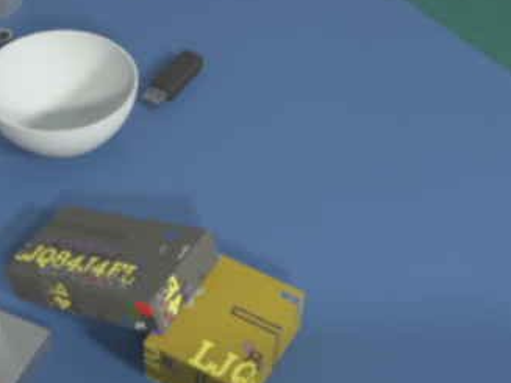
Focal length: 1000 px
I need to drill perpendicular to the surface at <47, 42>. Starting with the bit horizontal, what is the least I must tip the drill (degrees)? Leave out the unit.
11

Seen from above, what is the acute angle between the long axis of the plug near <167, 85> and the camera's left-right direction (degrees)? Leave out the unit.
61

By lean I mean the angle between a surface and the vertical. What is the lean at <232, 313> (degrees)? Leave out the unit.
90

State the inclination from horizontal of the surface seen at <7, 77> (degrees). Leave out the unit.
65

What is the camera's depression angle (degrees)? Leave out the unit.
46

